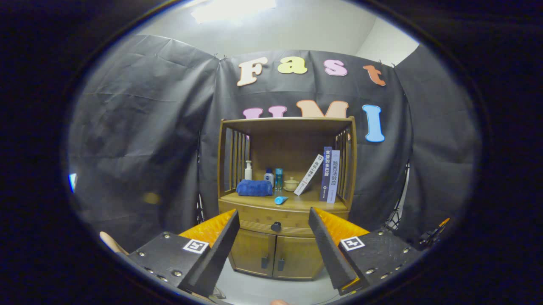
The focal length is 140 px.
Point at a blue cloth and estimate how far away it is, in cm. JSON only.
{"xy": [251, 187], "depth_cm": 61.8}
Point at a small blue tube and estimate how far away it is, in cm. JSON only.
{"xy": [280, 199], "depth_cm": 51.7}
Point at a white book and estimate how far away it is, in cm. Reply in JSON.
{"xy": [304, 182], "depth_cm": 64.7}
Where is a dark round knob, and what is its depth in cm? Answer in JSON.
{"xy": [276, 227], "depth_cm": 44.8}
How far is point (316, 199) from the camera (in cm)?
58.7
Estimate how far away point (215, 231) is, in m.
0.09
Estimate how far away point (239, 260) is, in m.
0.50
